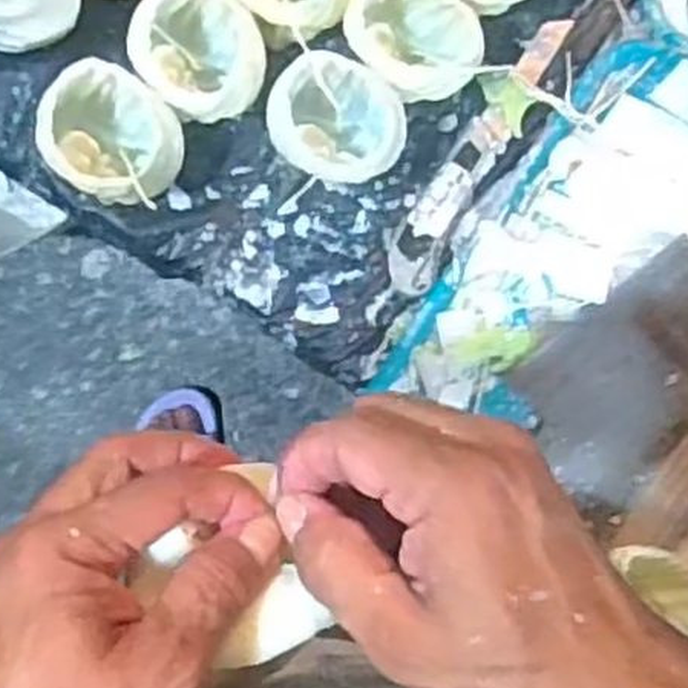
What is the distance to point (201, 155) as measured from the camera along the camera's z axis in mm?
620

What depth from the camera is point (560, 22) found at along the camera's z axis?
64.2cm

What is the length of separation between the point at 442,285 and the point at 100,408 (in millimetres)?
743

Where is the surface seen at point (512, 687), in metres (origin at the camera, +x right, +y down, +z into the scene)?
(0.048, 0.098, 0.295)

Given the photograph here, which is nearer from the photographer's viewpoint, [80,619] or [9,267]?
[80,619]

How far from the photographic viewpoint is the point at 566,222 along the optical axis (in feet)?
2.082

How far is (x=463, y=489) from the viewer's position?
0.956 feet

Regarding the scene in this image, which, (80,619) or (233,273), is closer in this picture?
(80,619)

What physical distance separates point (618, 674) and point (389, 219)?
376 mm

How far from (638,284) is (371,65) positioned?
0.210 meters

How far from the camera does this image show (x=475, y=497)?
290 millimetres

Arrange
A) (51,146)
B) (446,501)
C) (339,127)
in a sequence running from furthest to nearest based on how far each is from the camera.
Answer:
(339,127), (51,146), (446,501)

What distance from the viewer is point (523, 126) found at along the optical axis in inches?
24.66

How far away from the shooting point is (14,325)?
4.150 feet

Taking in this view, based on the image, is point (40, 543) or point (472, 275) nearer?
point (40, 543)

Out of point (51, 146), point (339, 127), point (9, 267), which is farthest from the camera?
point (9, 267)

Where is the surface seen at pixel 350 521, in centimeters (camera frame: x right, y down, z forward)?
(0.2, 5.5, 32.1)

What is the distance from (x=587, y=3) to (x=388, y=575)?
0.460 meters

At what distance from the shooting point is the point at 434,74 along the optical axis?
1.913 feet

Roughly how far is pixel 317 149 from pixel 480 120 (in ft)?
0.390

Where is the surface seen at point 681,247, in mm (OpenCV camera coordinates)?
(208, -59, 620)

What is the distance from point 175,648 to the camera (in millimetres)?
299

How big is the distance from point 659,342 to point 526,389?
8.6 cm
